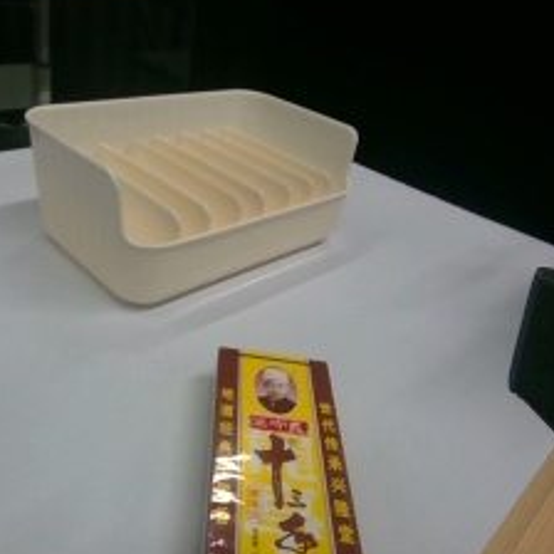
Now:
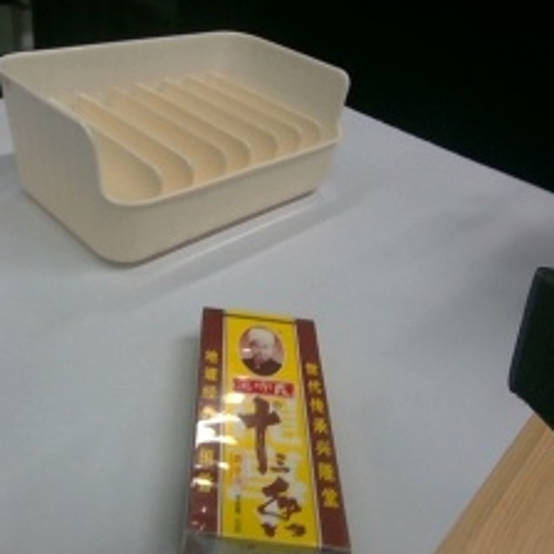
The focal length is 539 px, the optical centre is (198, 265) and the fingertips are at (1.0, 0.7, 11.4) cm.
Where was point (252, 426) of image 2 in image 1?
[269, 462]
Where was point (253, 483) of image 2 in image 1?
[270, 518]
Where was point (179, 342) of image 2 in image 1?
[194, 381]
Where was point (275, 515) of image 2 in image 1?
[292, 550]
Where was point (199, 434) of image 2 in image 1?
[215, 469]
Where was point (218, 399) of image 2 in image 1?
[235, 435]
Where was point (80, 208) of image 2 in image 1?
[100, 251]
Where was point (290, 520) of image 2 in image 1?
out of view
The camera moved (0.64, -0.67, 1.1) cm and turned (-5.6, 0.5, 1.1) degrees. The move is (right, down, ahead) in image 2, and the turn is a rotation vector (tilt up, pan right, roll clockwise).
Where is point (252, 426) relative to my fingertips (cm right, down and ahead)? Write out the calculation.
In image 1: (269, 462)
Lens distortion: small
Without the rotation = (269, 462) rotated by (5.6, -0.5, -1.1) degrees = (265, 403)
Disparity in y = 403 - 426 = -23 px
Pixels from centre = 403 - 265 = 138 px
Depth = (focal length * move down - pixels from centre * move ahead) / disparity = (539 * (-0.67) - 138 * 1.1) / (-23) = (-361.13 - 151.8) / (-23) = -512.93 / (-23) = 22.3 cm
Right of the camera = (x - centre x) * depth / focal length = (252 - 198) * 22.3 / 539 = 2.2 cm
Down from the camera = (y - centre y) * depth / focal length = (426 - 265) * 22.3 / 539 = 6.7 cm
From the fingertips = (right, down, depth) - fingertips = (2.2, 6.7, 22.3) - (1.0, 0.7, 11.4) = (1.2, 6.0, 10.9) cm
Between the fingers? no
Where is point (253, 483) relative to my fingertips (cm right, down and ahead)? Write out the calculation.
In image 1: (270, 518)
Lens distortion: small
Without the rotation = (270, 518) rotated by (5.6, -0.5, -1.1) degrees = (267, 455)
Disparity in y = 455 - 483 = -28 px
Pixels from centre = 455 - 265 = 190 px
Depth = (focal length * move down - pixels from centre * move ahead) / disparity = (539 * (-0.67) - 190 * 1.1) / (-28) = (-361.13 - 209) / (-28) = -570.13 / (-28) = 20.4 cm
Right of the camera = (x - centre x) * depth / focal length = (253 - 198) * 20.4 / 539 = 2.1 cm
Down from the camera = (y - centre y) * depth / focal length = (483 - 265) * 20.4 / 539 = 8.3 cm
From the fingertips = (right, down, depth) - fingertips = (2.1, 8.3, 20.4) - (1.0, 0.7, 11.4) = (1.1, 7.6, 9.0) cm
Between the fingers? no
